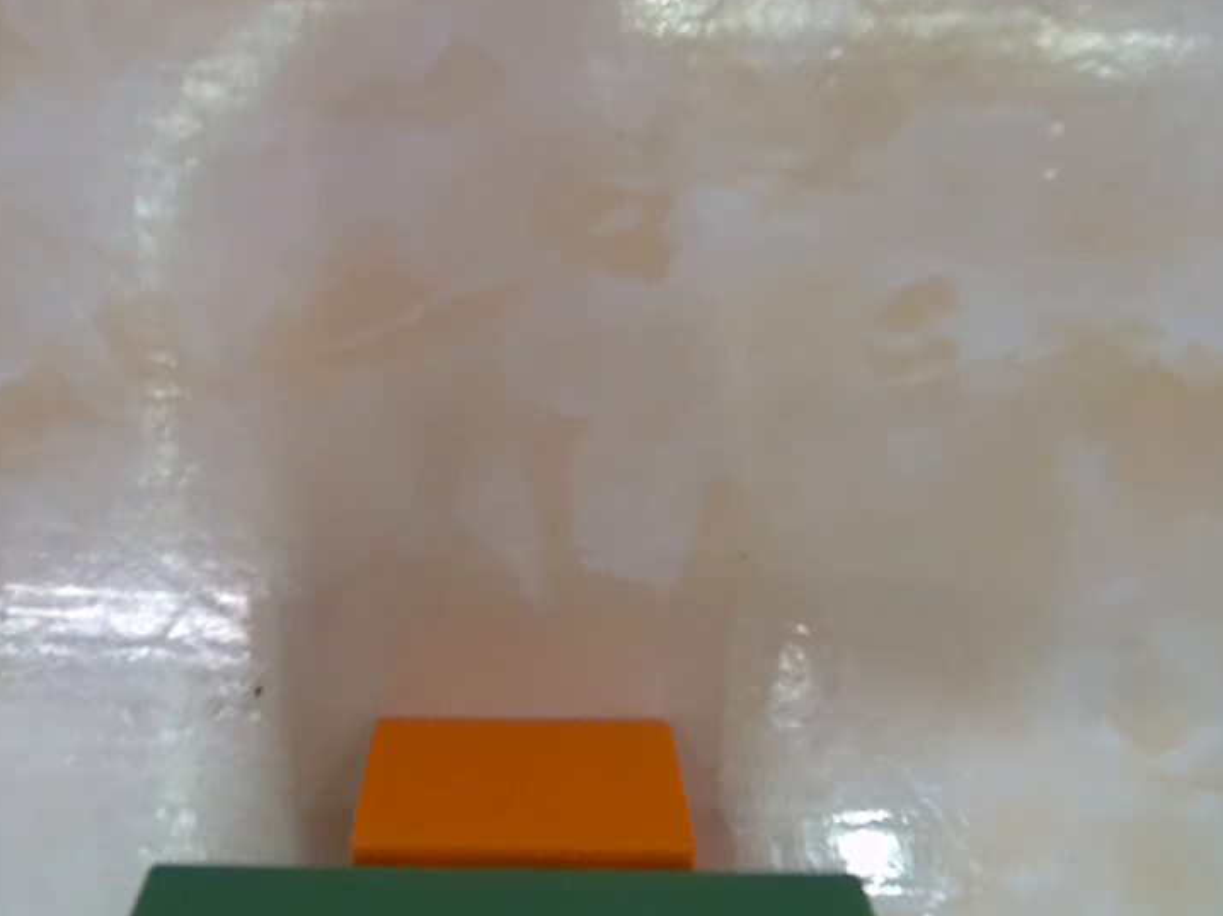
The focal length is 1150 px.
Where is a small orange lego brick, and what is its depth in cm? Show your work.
Location: (562, 797)
Opposite edges: (360, 793), (684, 795)
Size in the image = sqrt((684 - 360)^2 + (795 - 793)^2) = 324 px
Real size: about 3.2 cm
Distance = focal length * real size / size in the image = 1150 * 3.2 / 324 = 11.4 cm
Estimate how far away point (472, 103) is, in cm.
10.3
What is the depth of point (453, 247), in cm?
10.7
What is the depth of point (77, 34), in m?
0.101
